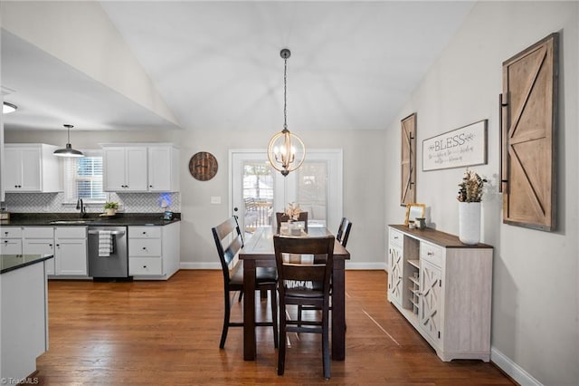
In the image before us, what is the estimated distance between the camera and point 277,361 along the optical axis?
8.03ft

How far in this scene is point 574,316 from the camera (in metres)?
1.77

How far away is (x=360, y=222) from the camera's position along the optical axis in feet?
16.7

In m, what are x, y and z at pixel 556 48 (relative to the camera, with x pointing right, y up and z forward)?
(1.65, 0.89, 1.88)

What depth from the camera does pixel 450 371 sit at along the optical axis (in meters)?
2.31

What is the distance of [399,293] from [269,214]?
7.97ft

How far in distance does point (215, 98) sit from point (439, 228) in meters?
3.29

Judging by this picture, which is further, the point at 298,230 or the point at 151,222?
the point at 151,222

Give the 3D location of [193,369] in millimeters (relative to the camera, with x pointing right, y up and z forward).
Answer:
(-742, -1356, 2348)

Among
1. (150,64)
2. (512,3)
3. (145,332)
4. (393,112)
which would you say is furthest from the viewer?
(393,112)

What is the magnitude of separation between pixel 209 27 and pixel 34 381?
130 inches

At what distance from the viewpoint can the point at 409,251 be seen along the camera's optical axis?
326 centimetres

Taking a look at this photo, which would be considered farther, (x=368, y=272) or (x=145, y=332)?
(x=368, y=272)

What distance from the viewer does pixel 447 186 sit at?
3.12m

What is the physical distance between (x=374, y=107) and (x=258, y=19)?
7.13 feet

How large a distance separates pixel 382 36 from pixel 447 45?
0.69m

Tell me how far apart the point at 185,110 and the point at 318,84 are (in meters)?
2.01

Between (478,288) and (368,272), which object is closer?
(478,288)

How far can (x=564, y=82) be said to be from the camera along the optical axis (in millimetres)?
1841

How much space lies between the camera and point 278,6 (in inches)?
112

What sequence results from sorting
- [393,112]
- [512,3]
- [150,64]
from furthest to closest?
[393,112] > [150,64] > [512,3]

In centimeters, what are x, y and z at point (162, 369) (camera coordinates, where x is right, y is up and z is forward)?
(-98, -136, 236)
